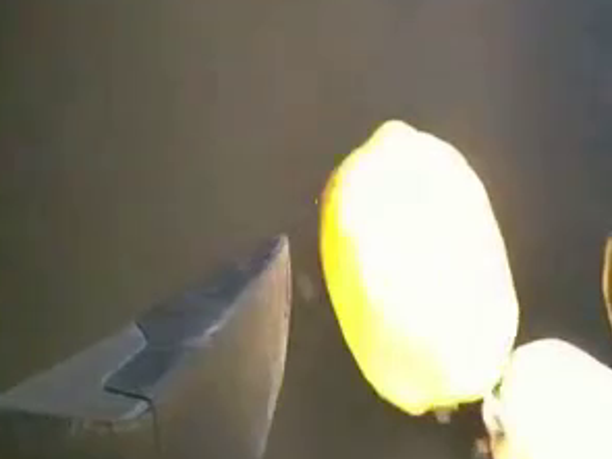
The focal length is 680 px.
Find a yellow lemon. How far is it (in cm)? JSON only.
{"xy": [418, 279], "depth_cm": 14.8}
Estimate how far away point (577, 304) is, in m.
0.188
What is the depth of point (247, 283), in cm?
8.4
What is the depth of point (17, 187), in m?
0.204
